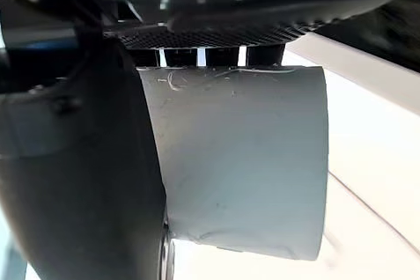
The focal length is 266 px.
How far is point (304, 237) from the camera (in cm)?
8.6
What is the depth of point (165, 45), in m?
0.092
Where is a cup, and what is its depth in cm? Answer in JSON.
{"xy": [246, 164], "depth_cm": 8.2}
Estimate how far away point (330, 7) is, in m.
0.052
